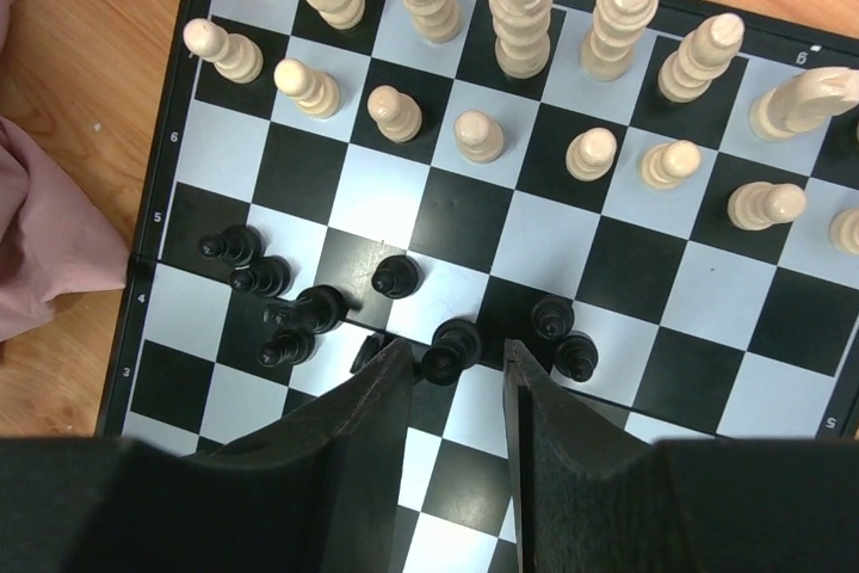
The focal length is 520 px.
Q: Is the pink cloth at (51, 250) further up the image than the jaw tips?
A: Yes.
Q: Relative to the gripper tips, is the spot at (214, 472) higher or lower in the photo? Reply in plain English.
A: In the photo, the spot at (214, 472) appears lower than the gripper tips.
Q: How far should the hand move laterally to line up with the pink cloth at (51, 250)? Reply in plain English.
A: 0.151 m to the left or so.
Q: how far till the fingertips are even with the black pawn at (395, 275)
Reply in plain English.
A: 0.031 m from the fingertips.
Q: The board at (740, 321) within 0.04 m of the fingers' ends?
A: No
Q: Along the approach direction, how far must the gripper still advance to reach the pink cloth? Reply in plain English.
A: 0.048 m along the approach axis.
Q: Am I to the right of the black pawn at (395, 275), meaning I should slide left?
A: Yes
